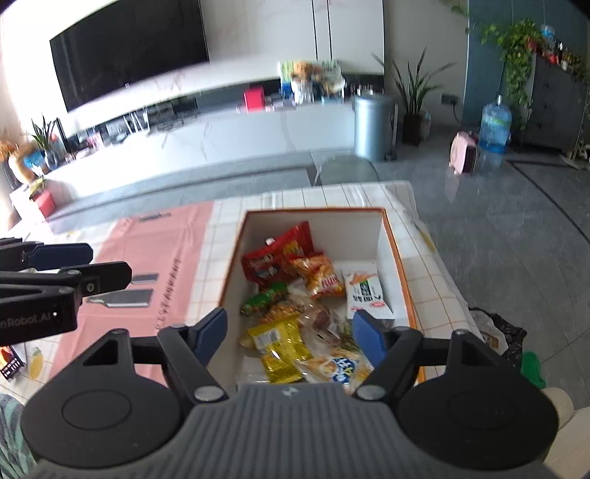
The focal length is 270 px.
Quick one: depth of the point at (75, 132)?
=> Depth: 1.60 m.
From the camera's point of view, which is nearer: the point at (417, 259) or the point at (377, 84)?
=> The nearer one is the point at (417, 259).
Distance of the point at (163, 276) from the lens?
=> Roughly 0.49 m.
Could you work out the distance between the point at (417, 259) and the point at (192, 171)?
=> Somewhere around 1.64 m.
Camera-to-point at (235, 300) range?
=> I'd estimate 0.35 m.
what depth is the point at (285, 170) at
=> I'd estimate 1.60 m.
